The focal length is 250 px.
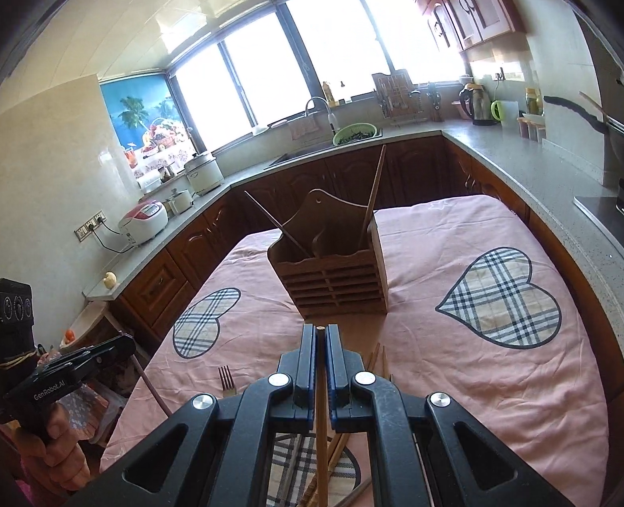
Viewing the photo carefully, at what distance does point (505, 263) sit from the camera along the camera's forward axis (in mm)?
311

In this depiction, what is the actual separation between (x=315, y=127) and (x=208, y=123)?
1181mm

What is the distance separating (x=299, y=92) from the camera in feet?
5.840

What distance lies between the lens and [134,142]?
1500 mm

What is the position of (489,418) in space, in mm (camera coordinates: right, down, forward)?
(182, 166, 158)

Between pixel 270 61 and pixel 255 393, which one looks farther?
pixel 270 61

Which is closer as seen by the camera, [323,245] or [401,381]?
[401,381]

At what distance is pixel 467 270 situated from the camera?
34.1 cm

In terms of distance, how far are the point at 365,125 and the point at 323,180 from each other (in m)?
0.505

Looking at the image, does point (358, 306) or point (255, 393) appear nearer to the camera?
point (255, 393)

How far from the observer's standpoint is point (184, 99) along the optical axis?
6.350 ft

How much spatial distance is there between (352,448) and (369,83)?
2133 mm

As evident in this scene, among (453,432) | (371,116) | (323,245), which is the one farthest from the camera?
(371,116)

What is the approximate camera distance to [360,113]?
62.85 inches

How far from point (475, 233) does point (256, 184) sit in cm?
142.6

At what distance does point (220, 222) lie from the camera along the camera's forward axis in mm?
1512

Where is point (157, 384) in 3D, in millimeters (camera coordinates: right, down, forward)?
(-302, 246, 357)

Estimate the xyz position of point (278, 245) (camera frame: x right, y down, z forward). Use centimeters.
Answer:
(-4.9, -1.2, 35.5)

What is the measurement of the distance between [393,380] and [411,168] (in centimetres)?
129.0

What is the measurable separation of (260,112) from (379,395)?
2372mm

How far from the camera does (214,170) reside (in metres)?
1.724

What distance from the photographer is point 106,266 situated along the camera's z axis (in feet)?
3.801

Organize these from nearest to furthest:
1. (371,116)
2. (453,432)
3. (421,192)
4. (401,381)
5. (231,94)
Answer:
(453,432), (401,381), (421,192), (371,116), (231,94)
